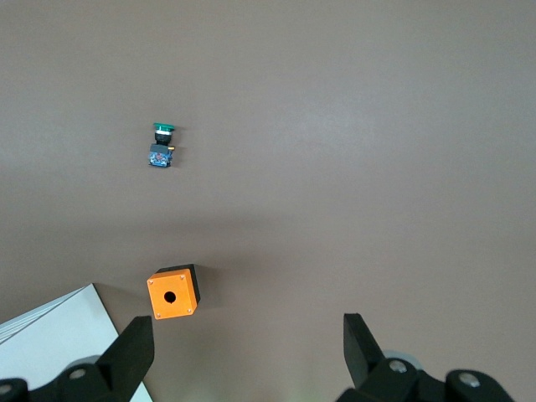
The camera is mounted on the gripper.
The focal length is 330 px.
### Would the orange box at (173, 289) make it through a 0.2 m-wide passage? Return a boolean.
true

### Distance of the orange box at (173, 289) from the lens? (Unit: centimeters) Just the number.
58.5

